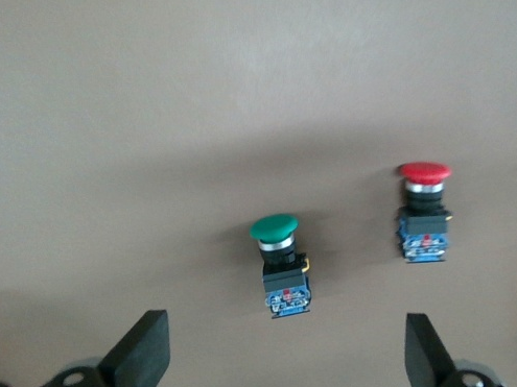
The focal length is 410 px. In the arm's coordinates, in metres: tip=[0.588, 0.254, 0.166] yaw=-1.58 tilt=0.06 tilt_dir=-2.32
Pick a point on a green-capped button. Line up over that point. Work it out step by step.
Green-capped button: at (275, 227)
Going straight down, the gripper lands at: (294, 219)
Offset right in the image ≈ -0.015 m
Offset up in the image ≈ -0.005 m
Image right, in the arm's axes = (cos(yaw), sin(yaw)) = (cos(-1.58), sin(-1.58)) = (-0.009, -1.000)
Image up, in the arm's axes = (-sin(yaw), cos(yaw)) = (1.000, -0.009)
Move = offset right × image right + offset up × image up = -0.015 × (-0.009, -1.000) + (-0.005) × (1.000, -0.009) = (-0.005, 0.015) m
Target = tip + move = (0.588, 0.254) + (-0.005, 0.015) = (0.583, 0.269) m
Distance to move = √((-0.005)² + 0.015²) = 0.016 m
Lined up to begin with (within 0.02 m)? 0.016 < 0.02, so yes
